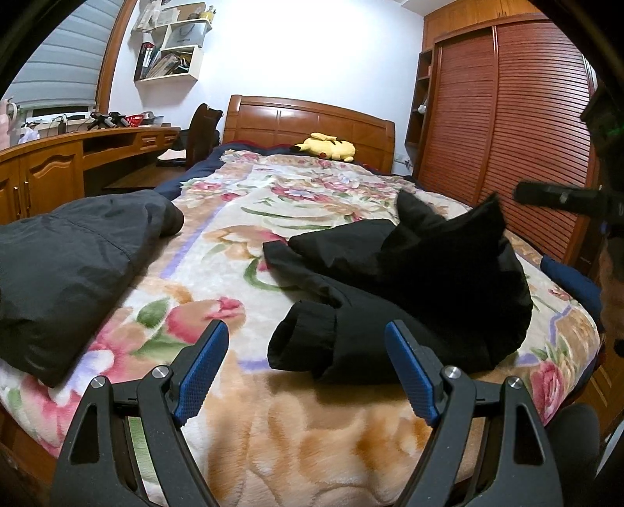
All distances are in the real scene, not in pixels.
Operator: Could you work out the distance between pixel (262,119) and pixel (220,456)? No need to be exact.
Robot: approx. 192 cm
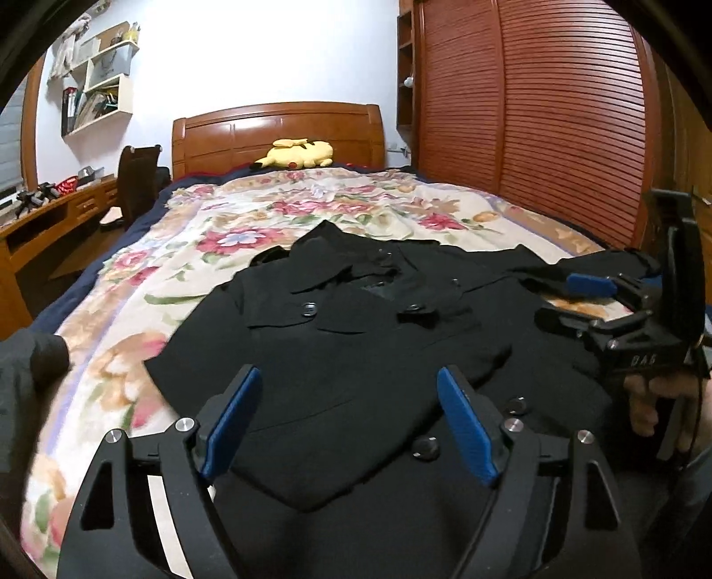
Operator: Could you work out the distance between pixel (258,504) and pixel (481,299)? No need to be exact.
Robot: approx. 35 cm
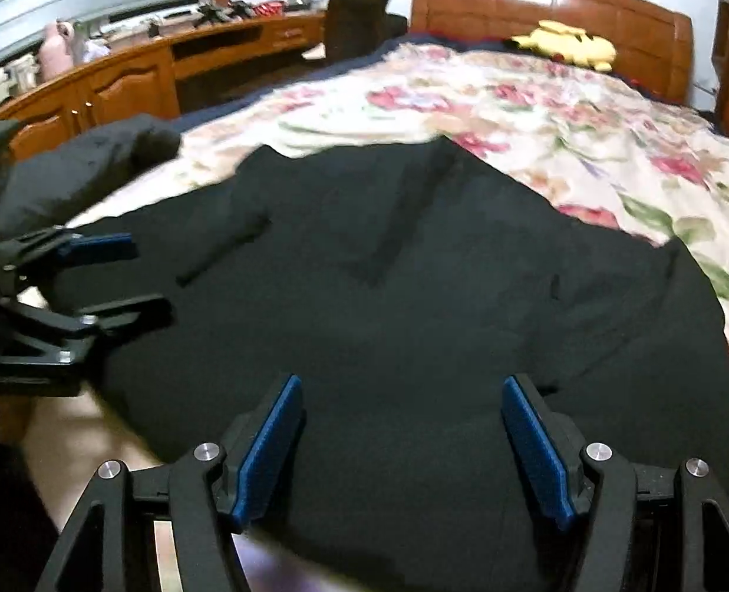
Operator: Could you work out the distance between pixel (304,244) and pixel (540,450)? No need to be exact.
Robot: approx. 18 cm
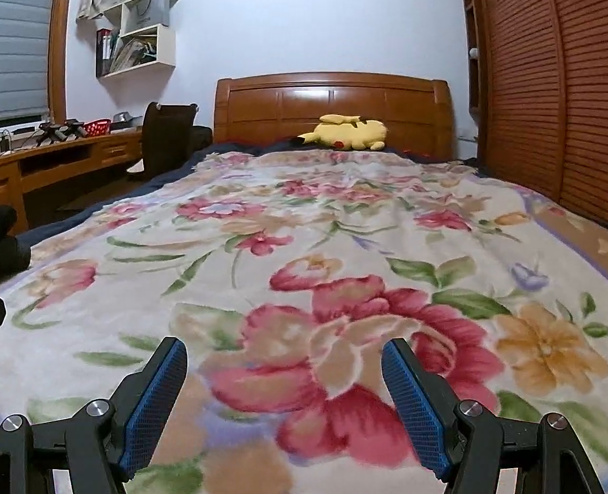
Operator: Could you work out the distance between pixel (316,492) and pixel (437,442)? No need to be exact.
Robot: approx. 11 cm
